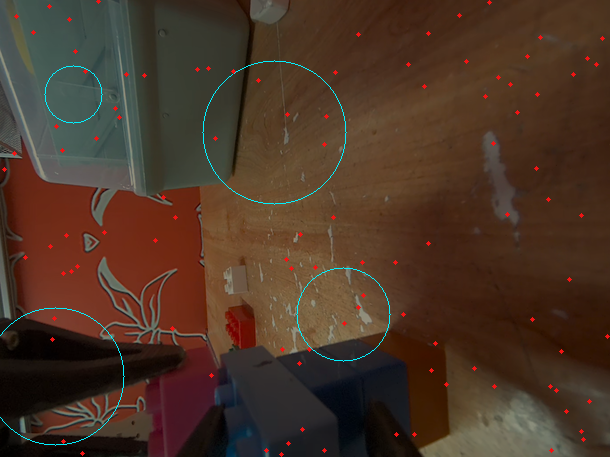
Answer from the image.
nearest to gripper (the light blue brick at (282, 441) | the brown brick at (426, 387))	The light blue brick.
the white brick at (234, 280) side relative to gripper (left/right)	Left.
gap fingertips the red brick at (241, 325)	271 mm.
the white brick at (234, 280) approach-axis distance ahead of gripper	256 mm.
